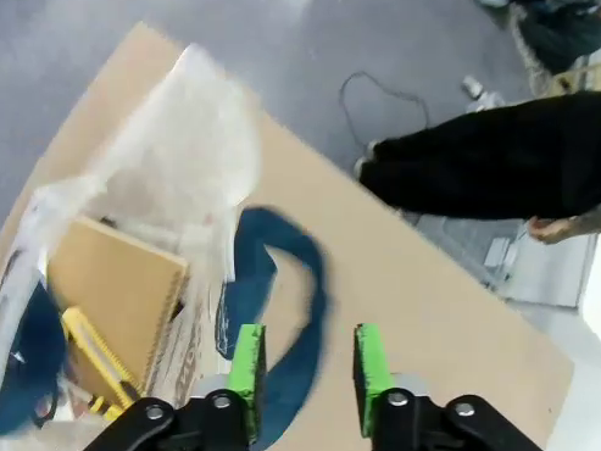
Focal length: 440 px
> How much distance separates the camera from the spot at pixel [547, 22], in centimetres? A rough figure will do.
203
> How far is the spot at pixel [340, 111] from where the picture was taken, in centimetres? A rough figure will do.
165
> Estimate depth: the spot at pixel [268, 229]. [centimetres] A rough figure will do.
54
> Can you measure the navy strap handle at [287, 302] to the spot at pixel [340, 111], in centimetres? A rough figure will do.
123
> From the camera's viewpoint, is the spot at pixel [510, 26] closer in than the navy strap handle at [287, 302]?
No.
> What's the camera depth reading for the spot at pixel [341, 201], in centimetres? A rough figure will do.
59
> How much distance separates the camera from the spot at pixel [293, 157], in centimetres? A rough figure will do.
57
